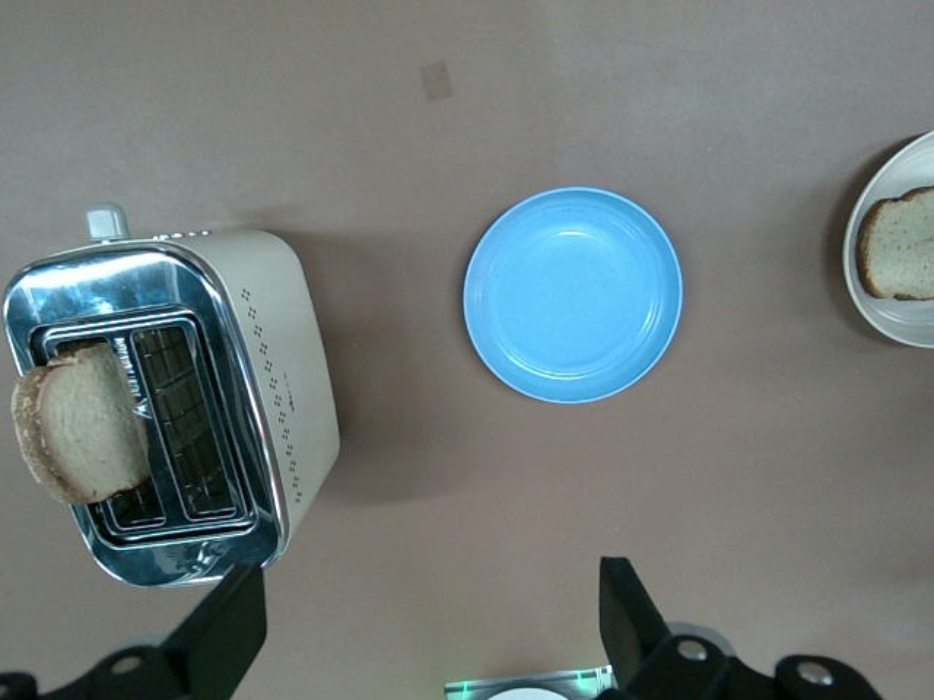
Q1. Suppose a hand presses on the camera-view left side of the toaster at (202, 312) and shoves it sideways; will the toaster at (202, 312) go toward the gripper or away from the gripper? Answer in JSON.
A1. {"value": "toward the gripper"}

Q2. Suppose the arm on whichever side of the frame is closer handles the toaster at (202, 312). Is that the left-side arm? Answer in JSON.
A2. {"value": "yes"}

